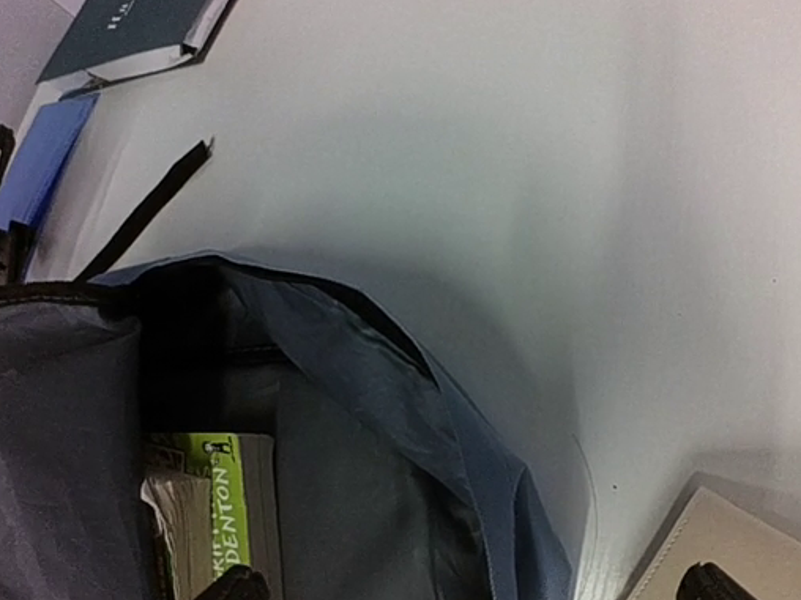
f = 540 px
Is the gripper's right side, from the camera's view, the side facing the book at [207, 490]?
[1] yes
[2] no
2
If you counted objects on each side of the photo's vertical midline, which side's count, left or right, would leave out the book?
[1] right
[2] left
1
